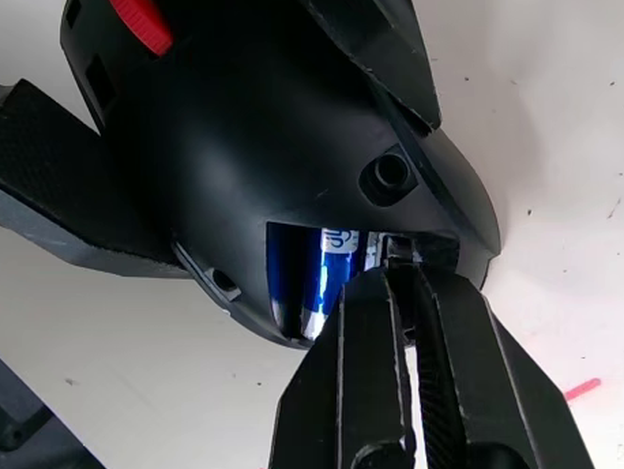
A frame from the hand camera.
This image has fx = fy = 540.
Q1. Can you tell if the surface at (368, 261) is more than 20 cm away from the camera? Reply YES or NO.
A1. NO

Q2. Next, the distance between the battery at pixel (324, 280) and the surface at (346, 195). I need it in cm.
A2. Best guess: 2.3 cm.

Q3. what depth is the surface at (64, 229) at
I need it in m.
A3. About 0.093 m from the camera.

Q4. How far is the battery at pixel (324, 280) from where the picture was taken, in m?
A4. It's roughly 0.106 m from the lens.

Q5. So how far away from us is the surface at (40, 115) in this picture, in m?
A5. Depth: 0.097 m.

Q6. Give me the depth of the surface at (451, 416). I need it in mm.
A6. I'd estimate 63 mm.

